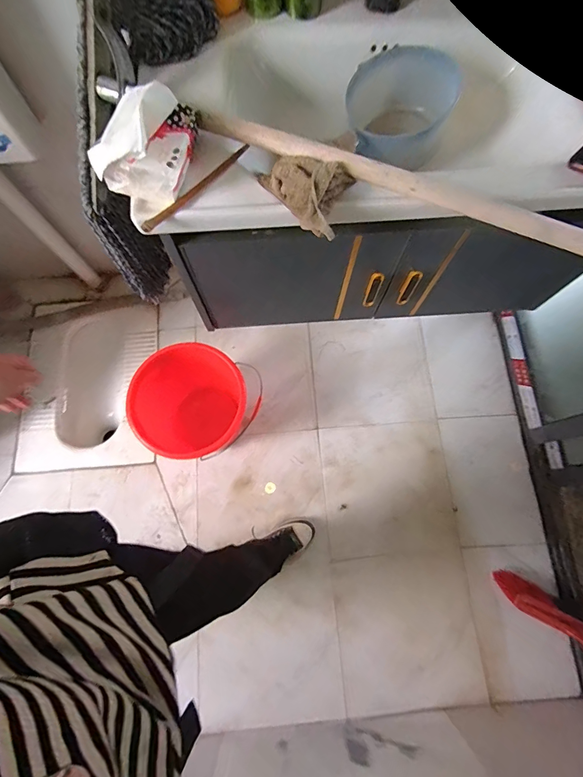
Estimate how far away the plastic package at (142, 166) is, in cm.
46.9
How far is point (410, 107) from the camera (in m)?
0.575
